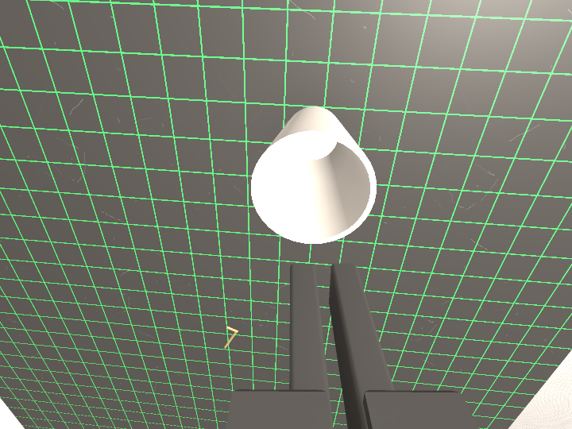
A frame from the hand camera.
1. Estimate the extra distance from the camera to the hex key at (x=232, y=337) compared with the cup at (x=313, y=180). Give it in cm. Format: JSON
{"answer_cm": 15.9}
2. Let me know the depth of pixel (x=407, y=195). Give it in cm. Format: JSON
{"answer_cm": 27.5}
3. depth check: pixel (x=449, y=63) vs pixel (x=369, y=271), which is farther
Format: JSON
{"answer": "pixel (x=369, y=271)"}
